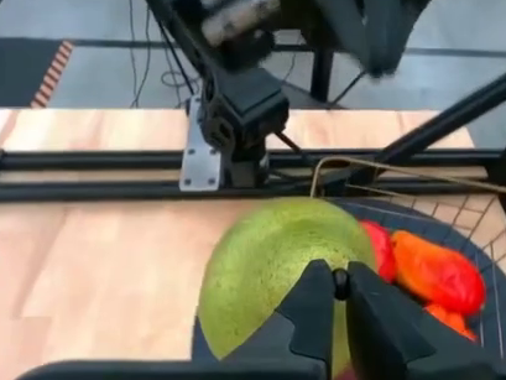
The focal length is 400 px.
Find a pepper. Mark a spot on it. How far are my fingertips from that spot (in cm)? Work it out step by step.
Where the fingertips would meet: pixel (341, 285), depth ≈ 11.0 cm
Pepper: pixel (439, 275), depth ≈ 40.6 cm
Forward = object depth - fingertip depth = 40.6 - 11.0 = 29.6 cm
Right of the fingertips ≈ 12.8 cm
Down from the fingertips ≈ 4.2 cm
Total distance = √(forward² + right² + down²) = √(29.6² + 12.8² + 4.2²) = 32.5 cm
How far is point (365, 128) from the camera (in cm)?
62.6
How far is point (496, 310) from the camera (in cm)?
45.6
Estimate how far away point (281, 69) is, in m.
1.927
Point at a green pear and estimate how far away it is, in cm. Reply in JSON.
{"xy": [298, 230], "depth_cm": 14.4}
